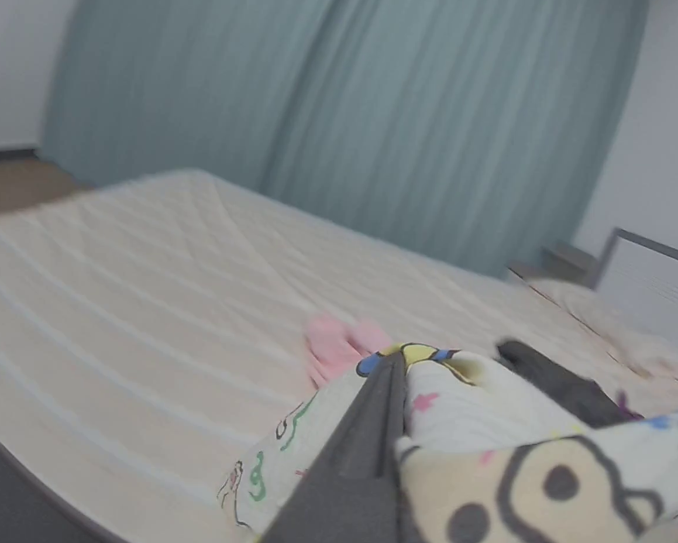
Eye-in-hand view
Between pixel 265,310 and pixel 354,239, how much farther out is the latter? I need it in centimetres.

Approximately 53.2 centimeters.

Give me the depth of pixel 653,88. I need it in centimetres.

Roughly 88.8 centimeters.

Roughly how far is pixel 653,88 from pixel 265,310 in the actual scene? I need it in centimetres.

The distance is about 214.0 centimeters.

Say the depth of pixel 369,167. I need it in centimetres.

It's roughly 136.2 centimeters from the lens.

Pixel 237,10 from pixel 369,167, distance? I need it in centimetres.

About 101.9 centimeters apart.

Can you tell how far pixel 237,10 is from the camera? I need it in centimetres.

110.3 centimeters from the camera.

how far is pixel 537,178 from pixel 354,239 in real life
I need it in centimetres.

Roughly 110.0 centimeters in a straight line.

